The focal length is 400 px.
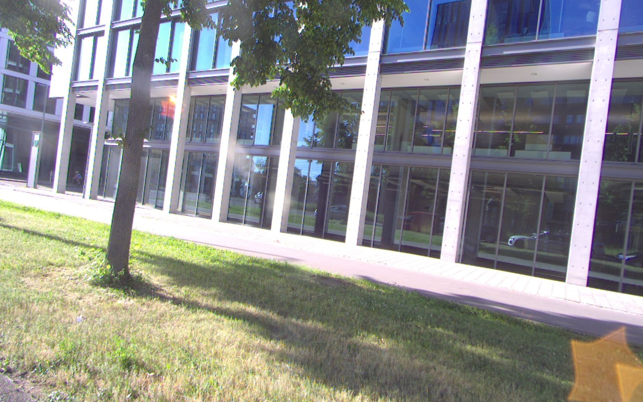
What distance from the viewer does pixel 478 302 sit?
25.7 ft

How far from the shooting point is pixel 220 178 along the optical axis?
19.5 metres

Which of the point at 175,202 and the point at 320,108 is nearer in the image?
the point at 320,108

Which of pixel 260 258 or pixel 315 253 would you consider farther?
pixel 315 253

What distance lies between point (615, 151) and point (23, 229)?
2735cm

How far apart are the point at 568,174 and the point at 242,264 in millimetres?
11458

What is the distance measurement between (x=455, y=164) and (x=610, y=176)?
16.1ft

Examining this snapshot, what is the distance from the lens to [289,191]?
17594mm

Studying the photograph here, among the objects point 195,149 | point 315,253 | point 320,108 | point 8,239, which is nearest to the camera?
point 320,108

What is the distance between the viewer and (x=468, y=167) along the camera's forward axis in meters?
13.6

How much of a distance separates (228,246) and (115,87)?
727 inches

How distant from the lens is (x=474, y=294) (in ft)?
28.0

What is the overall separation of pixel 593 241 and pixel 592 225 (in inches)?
17.4

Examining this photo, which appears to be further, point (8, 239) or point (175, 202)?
point (175, 202)

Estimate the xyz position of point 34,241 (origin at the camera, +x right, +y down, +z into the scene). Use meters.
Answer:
(-5.60, 0.77, 7.84)

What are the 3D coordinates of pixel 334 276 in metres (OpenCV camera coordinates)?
(0.29, 1.59, 8.68)

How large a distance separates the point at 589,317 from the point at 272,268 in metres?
6.53

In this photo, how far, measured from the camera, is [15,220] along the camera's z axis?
10389 millimetres

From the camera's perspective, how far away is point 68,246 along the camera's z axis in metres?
7.85

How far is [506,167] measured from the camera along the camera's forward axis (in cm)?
1443

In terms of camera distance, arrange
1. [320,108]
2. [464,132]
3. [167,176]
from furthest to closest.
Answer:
1. [167,176]
2. [464,132]
3. [320,108]

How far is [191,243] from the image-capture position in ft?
37.4

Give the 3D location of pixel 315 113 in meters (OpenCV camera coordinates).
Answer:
(-0.10, -1.43, 6.80)
